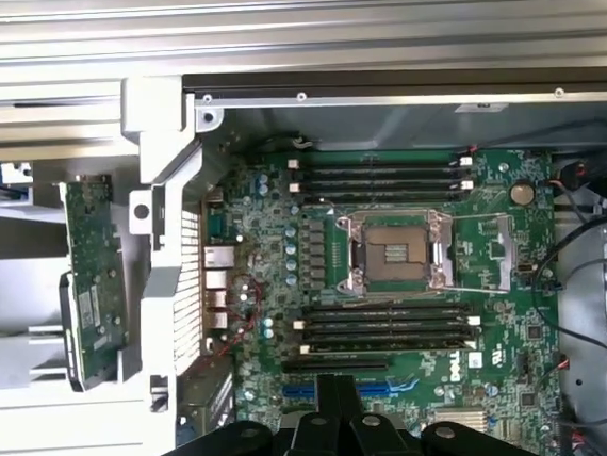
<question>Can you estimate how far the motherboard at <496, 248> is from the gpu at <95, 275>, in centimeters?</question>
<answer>Roughly 33.5 cm.</answer>
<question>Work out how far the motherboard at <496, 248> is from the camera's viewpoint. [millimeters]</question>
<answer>Looks like 367 mm.</answer>
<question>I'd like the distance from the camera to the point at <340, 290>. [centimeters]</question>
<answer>36.6 cm, roughly.</answer>
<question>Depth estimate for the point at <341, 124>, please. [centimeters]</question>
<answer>Looks like 28.9 cm.</answer>
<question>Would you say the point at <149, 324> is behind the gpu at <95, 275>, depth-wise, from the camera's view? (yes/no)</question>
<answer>No.</answer>
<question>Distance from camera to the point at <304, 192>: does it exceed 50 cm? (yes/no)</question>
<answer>No.</answer>
